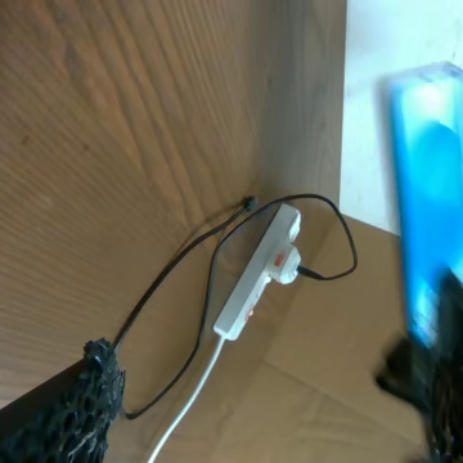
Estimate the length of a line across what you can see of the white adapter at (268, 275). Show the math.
Physical size: about 19.5 cm
Opposite edges: (233, 339), (300, 219)
Apparent size = sqrt((300 - 233)^2 + (339 - 219)^2) = 137 px
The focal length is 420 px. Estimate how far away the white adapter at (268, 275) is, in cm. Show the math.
Distance from the camera = focal length * physical size / apparent size = 420 * 19.5 / 137 = 59.8 cm
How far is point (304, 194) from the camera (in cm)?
69.3
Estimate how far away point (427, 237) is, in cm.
25.0
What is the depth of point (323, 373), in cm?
95.1
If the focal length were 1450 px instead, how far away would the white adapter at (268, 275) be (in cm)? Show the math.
Distance from the camera = focal length * physical size / apparent size = 1450 * 19.5 / 137 = 206.4 cm
